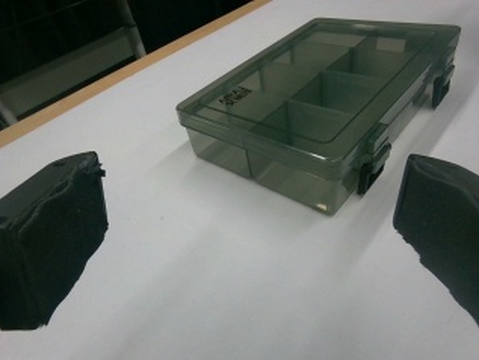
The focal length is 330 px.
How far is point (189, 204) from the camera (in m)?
0.230
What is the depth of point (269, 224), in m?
0.203
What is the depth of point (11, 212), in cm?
6.4
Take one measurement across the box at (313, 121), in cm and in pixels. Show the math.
Real size ≈ 21.0 cm
Edges: (235, 172), (458, 30)
Size in pixels = √((458 - 235)² + (172 - 30)²) = 264 px
